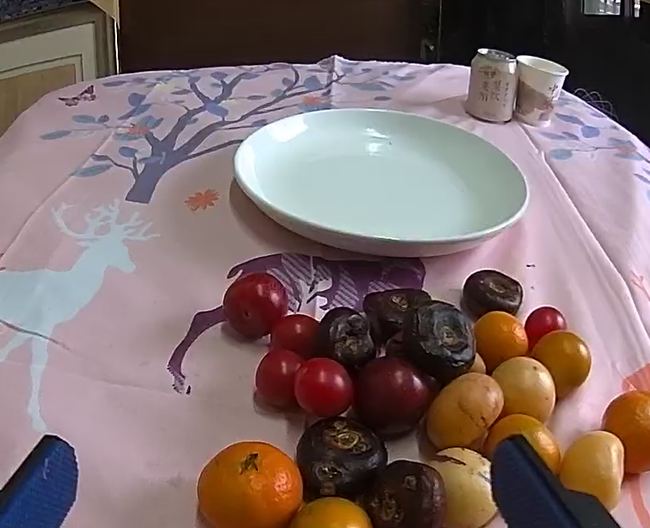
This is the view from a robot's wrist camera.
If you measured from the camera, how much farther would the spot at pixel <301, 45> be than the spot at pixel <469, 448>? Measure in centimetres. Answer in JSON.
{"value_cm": 106.3}

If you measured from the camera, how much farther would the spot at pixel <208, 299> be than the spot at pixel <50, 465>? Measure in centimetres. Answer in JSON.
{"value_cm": 24.5}

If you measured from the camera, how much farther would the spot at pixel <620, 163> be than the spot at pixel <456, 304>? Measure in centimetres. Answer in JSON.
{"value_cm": 19.5}

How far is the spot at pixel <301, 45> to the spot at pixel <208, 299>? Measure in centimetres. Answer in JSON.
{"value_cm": 113.7}

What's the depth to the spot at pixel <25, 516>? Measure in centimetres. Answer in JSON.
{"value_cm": 7.7}

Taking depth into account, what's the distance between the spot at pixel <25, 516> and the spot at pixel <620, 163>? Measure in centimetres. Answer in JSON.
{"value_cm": 64.7}

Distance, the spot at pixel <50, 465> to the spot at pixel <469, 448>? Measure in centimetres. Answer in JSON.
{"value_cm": 19.3}

